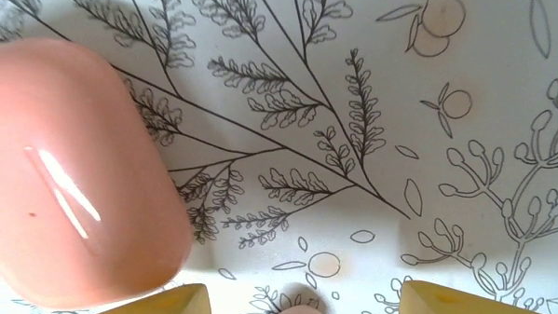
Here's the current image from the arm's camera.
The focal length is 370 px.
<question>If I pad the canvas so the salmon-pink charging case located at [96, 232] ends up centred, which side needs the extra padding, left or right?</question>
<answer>left</answer>
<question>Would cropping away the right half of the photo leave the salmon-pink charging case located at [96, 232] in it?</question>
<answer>yes</answer>
